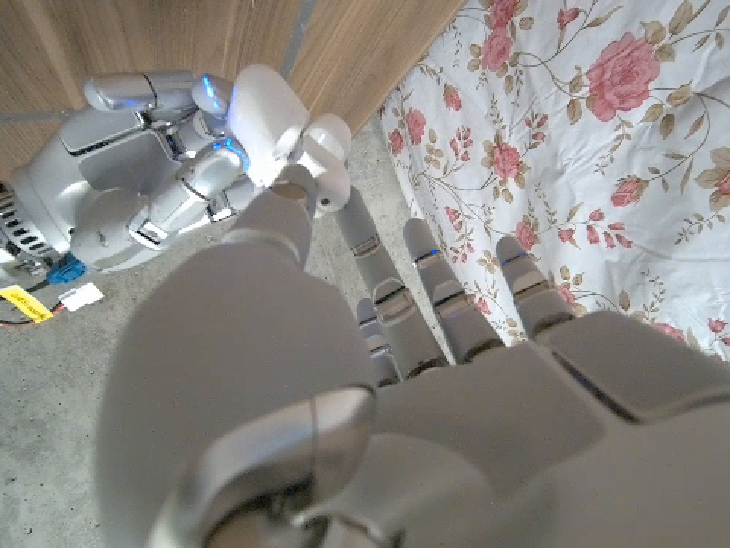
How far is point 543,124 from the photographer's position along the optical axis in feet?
1.634

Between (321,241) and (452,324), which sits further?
(321,241)

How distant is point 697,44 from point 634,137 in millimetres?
95

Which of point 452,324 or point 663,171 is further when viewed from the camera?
point 663,171

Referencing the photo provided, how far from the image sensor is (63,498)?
56.9 centimetres

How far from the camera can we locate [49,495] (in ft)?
1.844

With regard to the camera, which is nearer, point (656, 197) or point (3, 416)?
point (656, 197)

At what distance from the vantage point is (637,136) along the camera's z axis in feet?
1.337

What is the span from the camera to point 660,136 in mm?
388

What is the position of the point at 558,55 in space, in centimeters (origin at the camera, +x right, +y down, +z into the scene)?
(26.6, -27.3, 45.3)

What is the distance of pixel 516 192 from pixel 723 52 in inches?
11.12

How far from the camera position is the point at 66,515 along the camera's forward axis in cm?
56.7

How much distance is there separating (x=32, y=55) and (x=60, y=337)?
1.371 feet

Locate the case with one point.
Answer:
(266,107)

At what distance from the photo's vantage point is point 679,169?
0.379 meters

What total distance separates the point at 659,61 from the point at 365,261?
453 mm

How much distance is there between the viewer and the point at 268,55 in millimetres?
477

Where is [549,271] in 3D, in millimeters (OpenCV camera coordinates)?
(320, -3, 565)
